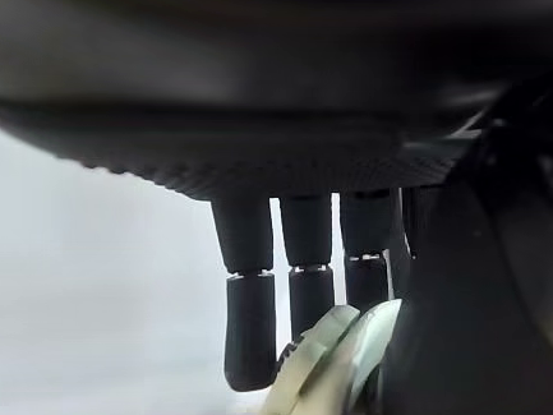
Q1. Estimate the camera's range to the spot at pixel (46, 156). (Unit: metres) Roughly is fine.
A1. 0.27 m.

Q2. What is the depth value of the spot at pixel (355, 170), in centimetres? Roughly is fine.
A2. 8 cm.

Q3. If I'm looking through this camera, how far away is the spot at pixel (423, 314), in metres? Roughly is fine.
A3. 0.06 m.

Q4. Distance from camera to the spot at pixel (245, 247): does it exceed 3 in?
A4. Yes.

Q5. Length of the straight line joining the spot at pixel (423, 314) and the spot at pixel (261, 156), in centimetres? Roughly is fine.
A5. 4 cm.

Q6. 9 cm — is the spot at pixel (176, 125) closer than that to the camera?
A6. Yes.

